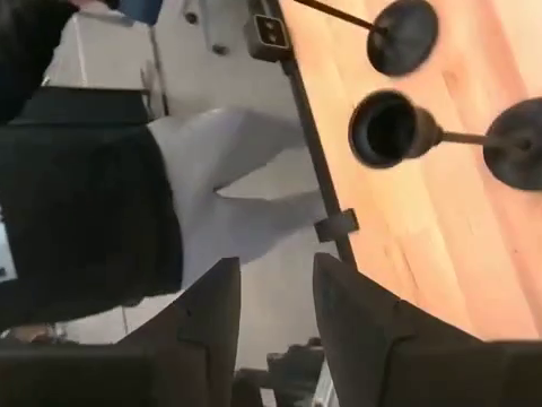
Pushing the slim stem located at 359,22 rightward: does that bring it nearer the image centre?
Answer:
no
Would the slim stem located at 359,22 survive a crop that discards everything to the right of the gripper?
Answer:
no
